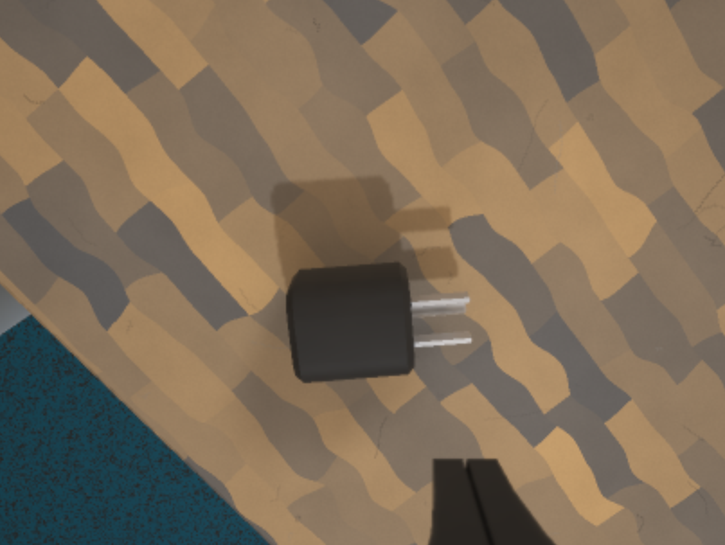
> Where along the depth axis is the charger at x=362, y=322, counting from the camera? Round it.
20 cm
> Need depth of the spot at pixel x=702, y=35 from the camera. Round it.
21 cm
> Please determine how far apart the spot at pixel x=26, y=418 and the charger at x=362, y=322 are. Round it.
102 cm
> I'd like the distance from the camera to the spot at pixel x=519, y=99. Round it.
22 cm
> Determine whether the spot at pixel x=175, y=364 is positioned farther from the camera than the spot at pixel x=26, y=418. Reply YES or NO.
NO
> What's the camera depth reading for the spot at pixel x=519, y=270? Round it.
23 cm
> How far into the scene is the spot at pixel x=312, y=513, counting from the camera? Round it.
26 cm
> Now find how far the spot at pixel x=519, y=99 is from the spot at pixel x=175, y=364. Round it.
14 cm
